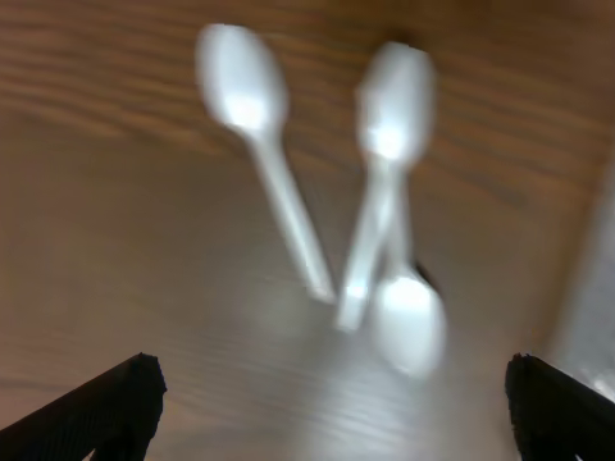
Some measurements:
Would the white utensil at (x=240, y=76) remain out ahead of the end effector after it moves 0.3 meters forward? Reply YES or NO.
NO
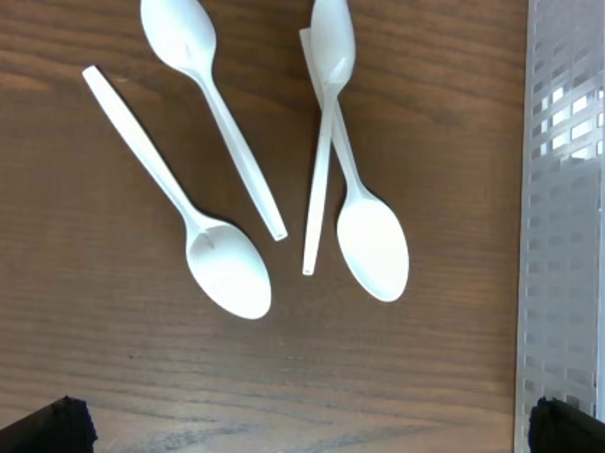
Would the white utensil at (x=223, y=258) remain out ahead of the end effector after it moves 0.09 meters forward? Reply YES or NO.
YES
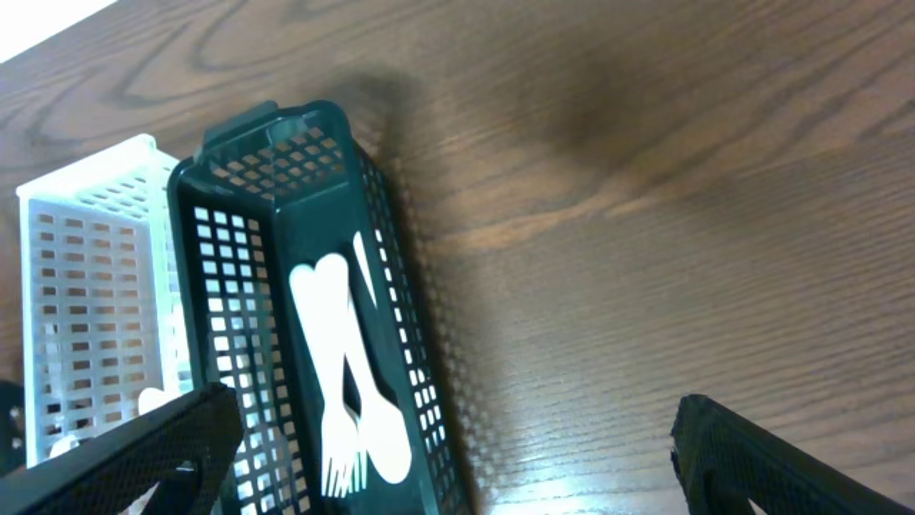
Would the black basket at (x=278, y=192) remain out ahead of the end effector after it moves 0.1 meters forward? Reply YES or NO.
YES
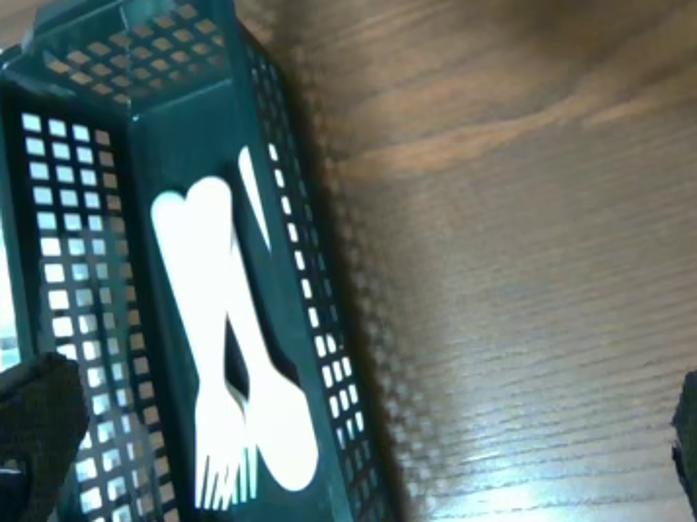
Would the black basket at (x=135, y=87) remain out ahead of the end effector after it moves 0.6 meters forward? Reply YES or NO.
NO
